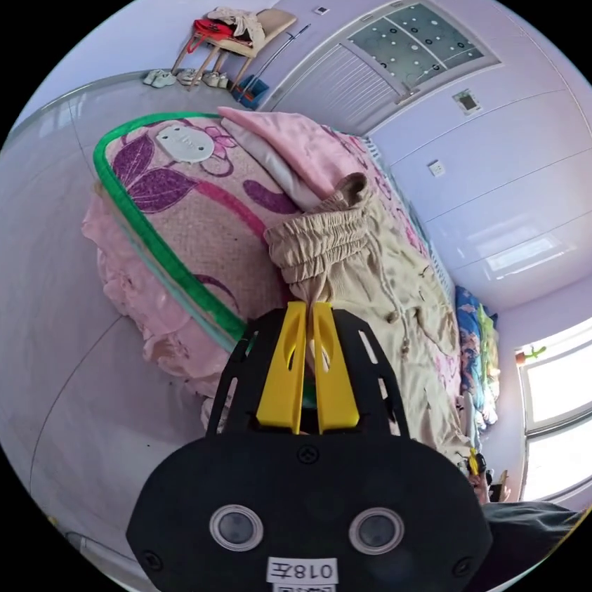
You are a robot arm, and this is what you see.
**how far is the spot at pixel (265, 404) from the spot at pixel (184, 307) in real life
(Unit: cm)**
17.0 centimetres or so.

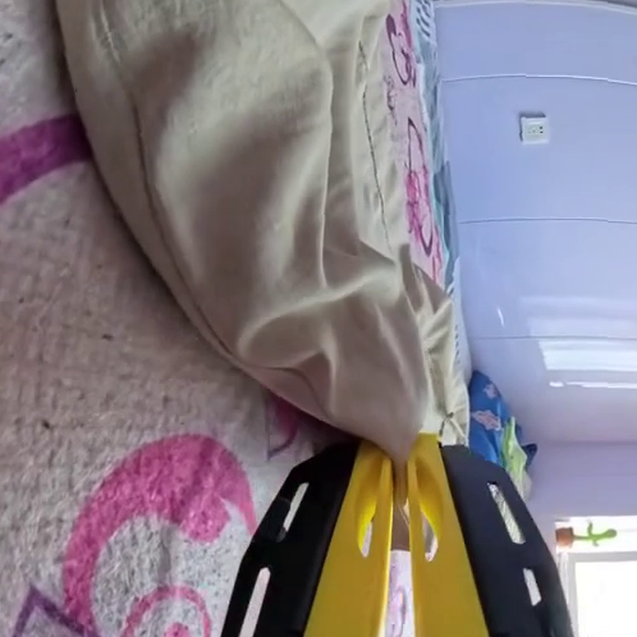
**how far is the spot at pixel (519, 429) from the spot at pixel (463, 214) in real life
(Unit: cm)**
108.3 centimetres or so.

